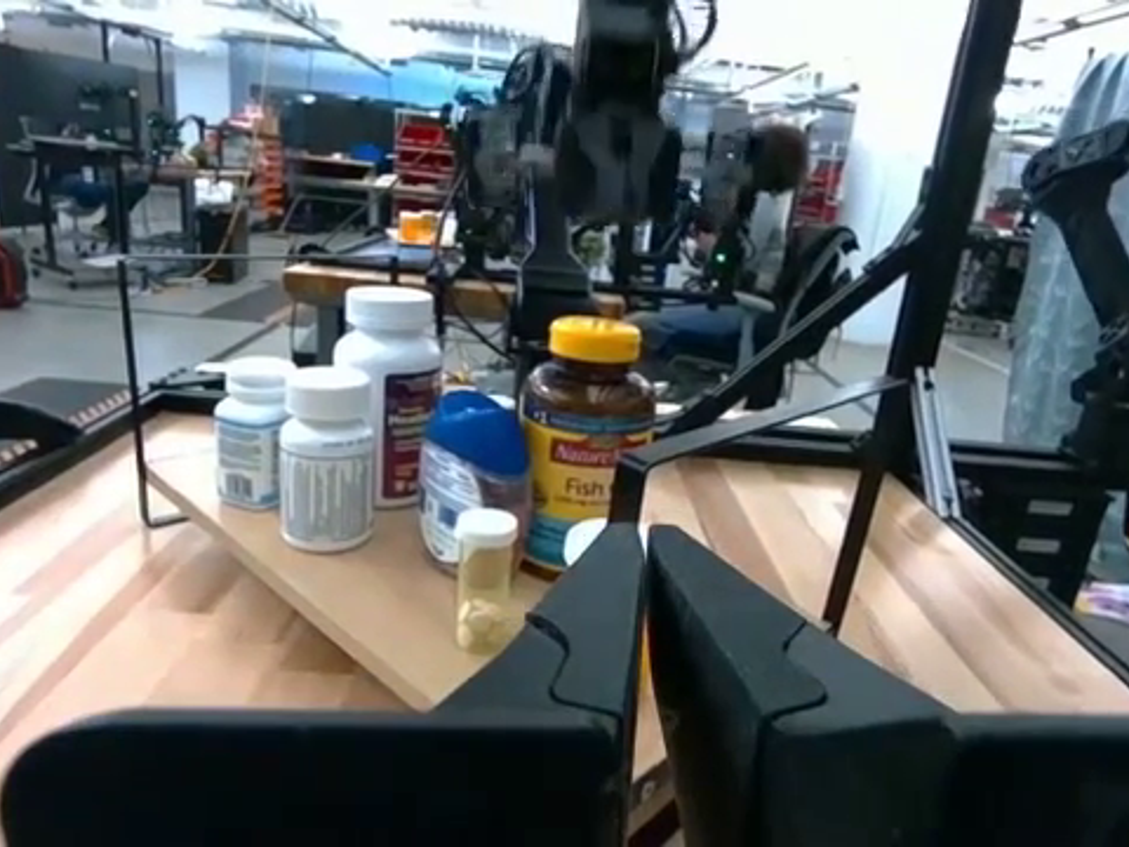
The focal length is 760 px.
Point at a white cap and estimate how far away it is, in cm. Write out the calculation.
Position in the image: (328, 389)
Edge pixels: (288, 392), (370, 392)
Apparent size = 370 − 288 = 82 px
Physical size ≈ 4.2 cm
Depth = focal length × physical size ÷ apparent size = 760 × 4.2 ÷ 82 = 38.9 cm
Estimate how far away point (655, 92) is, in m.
0.442
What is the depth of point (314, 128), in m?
4.802
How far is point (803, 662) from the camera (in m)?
0.066
